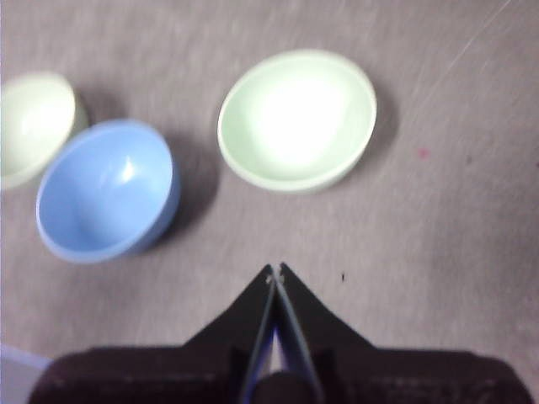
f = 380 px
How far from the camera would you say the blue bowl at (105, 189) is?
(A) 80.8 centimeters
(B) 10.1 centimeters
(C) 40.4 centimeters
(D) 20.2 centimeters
(C)
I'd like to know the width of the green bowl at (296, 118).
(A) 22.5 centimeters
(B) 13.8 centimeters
(B)
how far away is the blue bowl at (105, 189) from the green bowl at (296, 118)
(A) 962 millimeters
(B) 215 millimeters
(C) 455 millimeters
(B)
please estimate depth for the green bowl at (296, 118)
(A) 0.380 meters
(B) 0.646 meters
(A)
